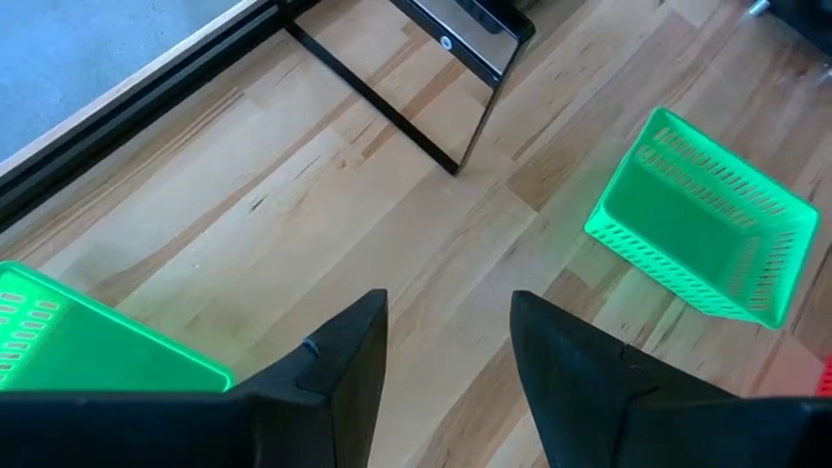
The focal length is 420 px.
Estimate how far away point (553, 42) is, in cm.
40.8
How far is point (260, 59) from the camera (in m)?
0.358
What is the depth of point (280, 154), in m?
0.338
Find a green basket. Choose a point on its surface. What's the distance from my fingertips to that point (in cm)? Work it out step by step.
Where the fingertips would meet: at (457, 311), depth ≈ 11.0 cm
Green basket: at (694, 216), depth ≈ 37.2 cm
Ahead = object depth - fingertip depth = 37.2 - 11.0 = 26.2 cm
Right of the fingertips ≈ 23.6 cm
Down from the fingertips ≈ -3.8 cm
Total distance = sqrt(ahead^2 + right^2 + down^2) = sqrt(26.2^2 + 23.6^2 + (-3.8)^2) = 35.5 cm
